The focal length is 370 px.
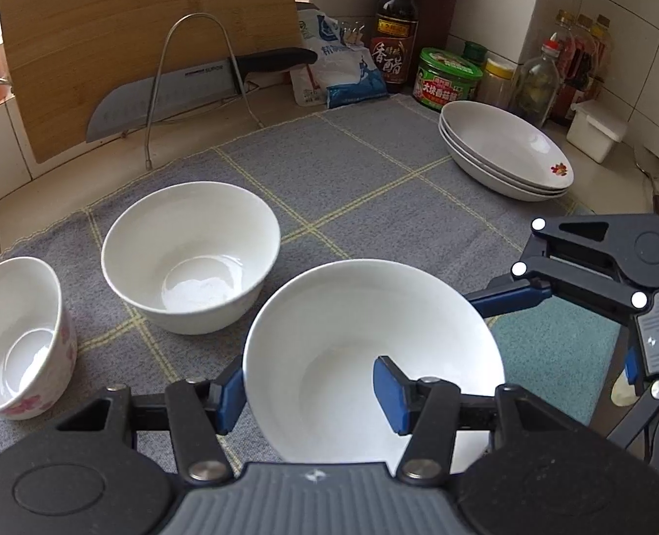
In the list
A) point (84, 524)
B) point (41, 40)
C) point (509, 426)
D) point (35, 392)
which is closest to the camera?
point (84, 524)

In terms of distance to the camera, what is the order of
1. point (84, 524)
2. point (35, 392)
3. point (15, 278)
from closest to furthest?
point (84, 524) → point (35, 392) → point (15, 278)

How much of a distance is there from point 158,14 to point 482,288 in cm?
41.0

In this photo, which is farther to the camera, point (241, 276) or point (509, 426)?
point (241, 276)

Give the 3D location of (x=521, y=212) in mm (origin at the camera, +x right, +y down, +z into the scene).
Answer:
(216, -62, 369)

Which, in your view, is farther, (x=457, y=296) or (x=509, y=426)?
(x=457, y=296)

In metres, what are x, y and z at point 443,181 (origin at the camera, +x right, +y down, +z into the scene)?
(0.127, -0.096, 0.385)

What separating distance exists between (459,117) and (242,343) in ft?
1.30

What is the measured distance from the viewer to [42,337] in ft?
0.66

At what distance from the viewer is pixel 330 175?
0.36 meters

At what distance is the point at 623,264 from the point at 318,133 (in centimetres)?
36.3

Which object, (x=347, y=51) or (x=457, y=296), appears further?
(x=347, y=51)

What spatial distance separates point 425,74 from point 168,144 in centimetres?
38.9

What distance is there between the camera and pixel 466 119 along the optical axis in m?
0.44

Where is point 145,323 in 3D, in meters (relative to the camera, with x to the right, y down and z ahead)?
(-0.126, 0.038, 0.226)

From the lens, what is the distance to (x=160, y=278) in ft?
0.78

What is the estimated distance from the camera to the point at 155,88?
30.5 centimetres

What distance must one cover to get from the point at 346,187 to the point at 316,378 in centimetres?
22.7

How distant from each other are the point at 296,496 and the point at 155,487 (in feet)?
0.08

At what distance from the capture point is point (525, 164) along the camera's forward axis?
0.43 metres

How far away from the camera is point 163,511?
4.4cm

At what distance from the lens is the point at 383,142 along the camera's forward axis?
423mm

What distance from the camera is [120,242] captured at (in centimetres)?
21.1
